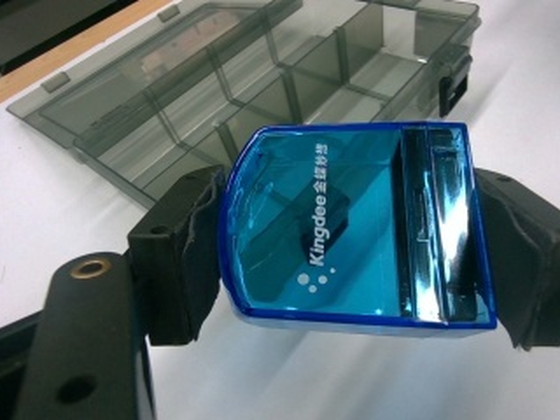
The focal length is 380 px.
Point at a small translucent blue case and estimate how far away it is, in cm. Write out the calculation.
Position in the image: (354, 249)
Opposite edges: (219, 229), (482, 229)
Apparent size = 482 − 219 = 263 px
Real size ≈ 6.1 cm
Depth = focal length × real size / apparent size = 380 × 6.1 / 263 = 8.8 cm
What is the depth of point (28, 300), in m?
0.188
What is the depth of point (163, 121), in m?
0.231
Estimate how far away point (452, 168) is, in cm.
9.3
